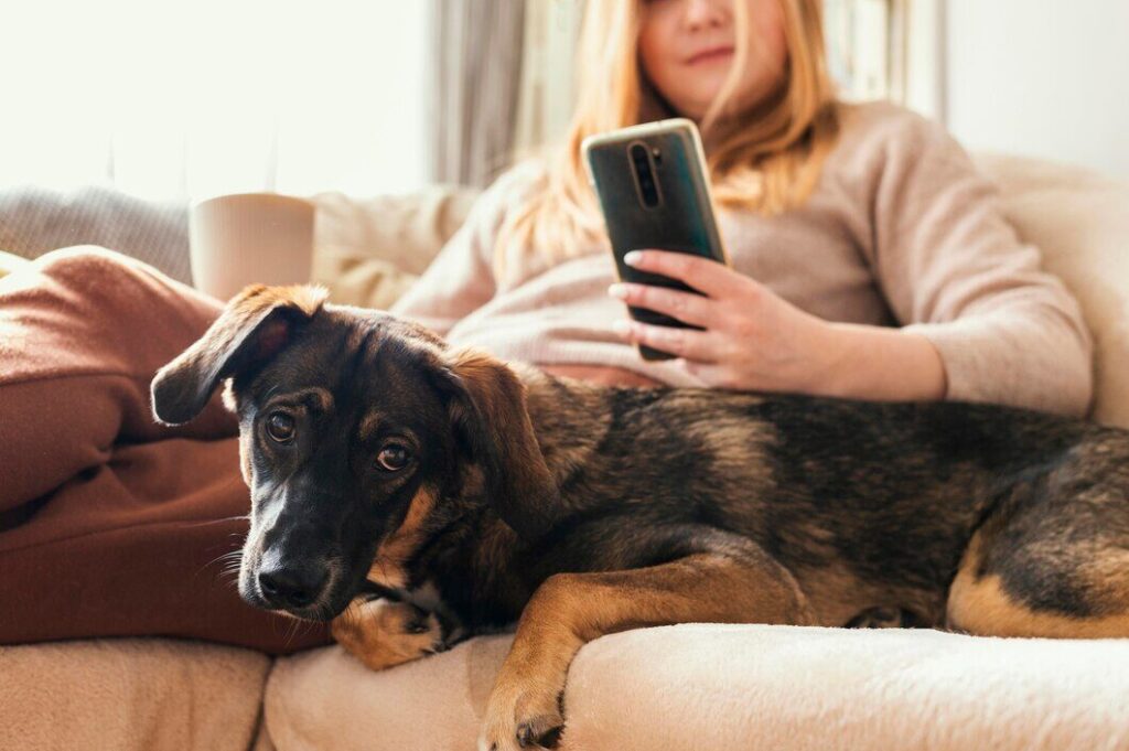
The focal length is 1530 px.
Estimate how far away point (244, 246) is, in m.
1.14
